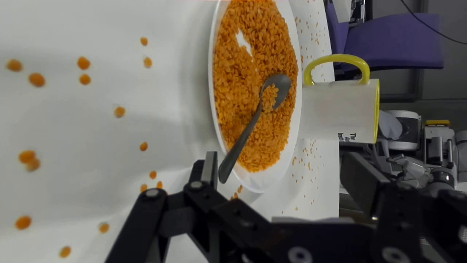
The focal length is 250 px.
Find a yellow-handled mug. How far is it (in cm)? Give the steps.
Location: (339, 102)
Opposite edges: (337, 139), (344, 54)
Apparent span = √((344 − 337)² + (139 − 54)²) = 85 px
True span ≈ 10.3 cm
Depth = focal length × true span / apparent span = 250 × 10.3 / 85 = 30.3 cm
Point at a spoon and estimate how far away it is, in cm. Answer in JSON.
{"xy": [279, 79], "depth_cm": 23.4}
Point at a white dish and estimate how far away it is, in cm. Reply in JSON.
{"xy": [257, 181], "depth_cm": 21.1}
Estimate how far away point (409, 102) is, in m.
2.291
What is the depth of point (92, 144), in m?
0.103
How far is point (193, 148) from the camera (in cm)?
15.8
